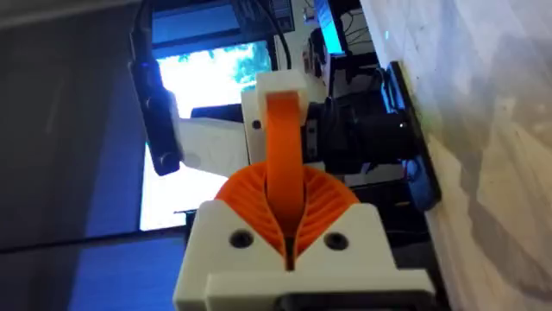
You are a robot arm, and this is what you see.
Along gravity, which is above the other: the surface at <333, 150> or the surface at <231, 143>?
the surface at <231, 143>
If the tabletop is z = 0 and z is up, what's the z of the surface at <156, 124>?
approximately 28.2 centimetres
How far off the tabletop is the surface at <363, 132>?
approximately 6.7 centimetres
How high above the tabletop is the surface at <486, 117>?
approximately 0.0 centimetres
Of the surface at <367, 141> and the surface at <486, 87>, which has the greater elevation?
the surface at <367, 141>
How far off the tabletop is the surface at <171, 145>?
approximately 27.5 centimetres
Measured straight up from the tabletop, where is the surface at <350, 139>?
approximately 8.6 centimetres
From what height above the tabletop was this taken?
approximately 14.5 centimetres
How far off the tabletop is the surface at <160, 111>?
approximately 27.7 centimetres
